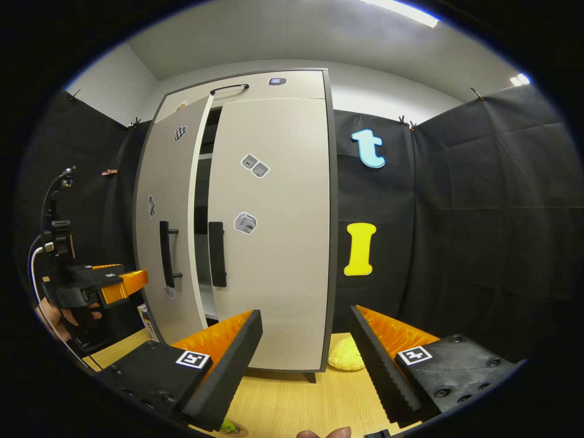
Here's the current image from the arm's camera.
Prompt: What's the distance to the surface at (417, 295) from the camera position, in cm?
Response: Roughly 85.4 cm from the viewpoint.

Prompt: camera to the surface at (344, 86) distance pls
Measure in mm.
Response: It's roughly 1302 mm from the lens.

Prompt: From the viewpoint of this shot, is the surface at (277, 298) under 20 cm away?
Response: No.

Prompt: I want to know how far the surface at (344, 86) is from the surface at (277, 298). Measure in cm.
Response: I'd say 183.9 cm.

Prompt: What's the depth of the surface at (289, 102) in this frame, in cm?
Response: Somewhere near 38.5 cm.

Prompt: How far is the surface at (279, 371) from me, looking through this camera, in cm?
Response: It's roughly 38.3 cm from the lens.

